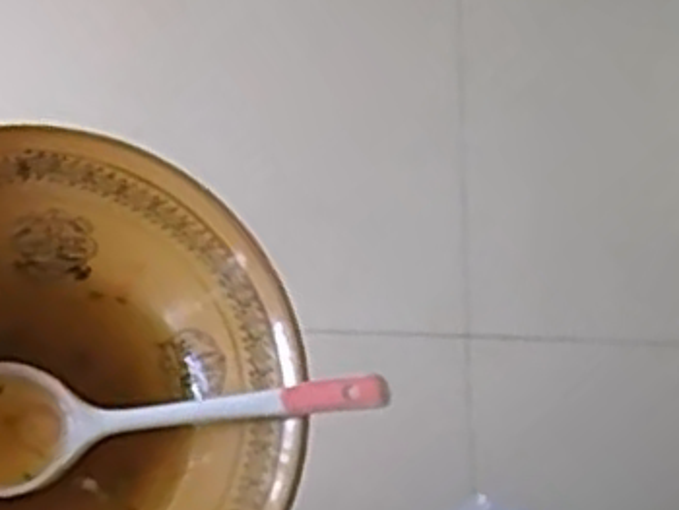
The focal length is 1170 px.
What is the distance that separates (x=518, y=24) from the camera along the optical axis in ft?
4.592

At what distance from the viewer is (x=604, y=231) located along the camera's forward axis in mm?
1340

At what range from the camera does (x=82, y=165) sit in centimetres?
44.2

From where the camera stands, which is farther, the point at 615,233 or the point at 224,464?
the point at 615,233

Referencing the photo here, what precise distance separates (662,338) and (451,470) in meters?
0.277

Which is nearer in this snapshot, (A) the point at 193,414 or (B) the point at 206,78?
(A) the point at 193,414

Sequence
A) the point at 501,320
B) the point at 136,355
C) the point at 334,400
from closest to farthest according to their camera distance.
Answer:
the point at 334,400, the point at 136,355, the point at 501,320

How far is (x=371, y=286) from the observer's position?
4.323 ft

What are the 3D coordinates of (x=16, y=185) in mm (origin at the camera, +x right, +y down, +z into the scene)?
(-124, -27, 445)

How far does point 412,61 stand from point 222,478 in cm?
103.4

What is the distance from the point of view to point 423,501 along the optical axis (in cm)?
123.1

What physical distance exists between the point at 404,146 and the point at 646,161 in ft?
0.943

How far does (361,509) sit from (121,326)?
824 millimetres

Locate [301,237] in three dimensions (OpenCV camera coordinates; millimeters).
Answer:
(-44, -20, 1344)

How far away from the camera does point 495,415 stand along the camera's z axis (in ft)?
4.232

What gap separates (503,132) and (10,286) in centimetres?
98.7

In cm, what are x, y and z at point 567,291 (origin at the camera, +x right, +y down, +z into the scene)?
(25.2, 4.0, 129.9)

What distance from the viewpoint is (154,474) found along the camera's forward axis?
44.6 centimetres

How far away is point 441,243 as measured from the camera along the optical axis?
1332 mm

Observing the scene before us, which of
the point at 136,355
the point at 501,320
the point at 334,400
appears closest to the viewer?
the point at 334,400

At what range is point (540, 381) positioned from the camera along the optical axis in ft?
4.208

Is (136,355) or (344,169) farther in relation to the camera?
(344,169)

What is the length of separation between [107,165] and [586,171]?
3.290ft
